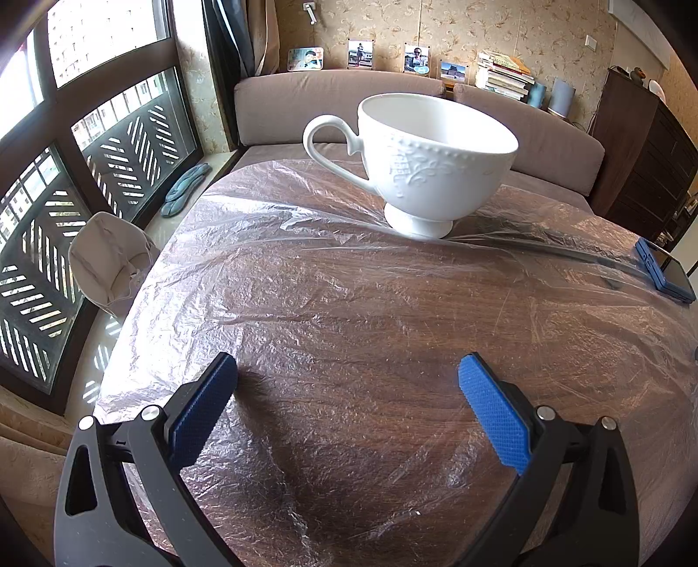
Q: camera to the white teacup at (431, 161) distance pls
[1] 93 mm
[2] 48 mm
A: 1
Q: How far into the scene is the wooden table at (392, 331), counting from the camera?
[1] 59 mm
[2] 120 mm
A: 2
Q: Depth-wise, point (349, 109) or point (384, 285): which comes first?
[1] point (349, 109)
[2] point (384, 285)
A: 2
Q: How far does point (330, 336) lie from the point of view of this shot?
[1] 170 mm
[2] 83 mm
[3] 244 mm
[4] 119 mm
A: 4
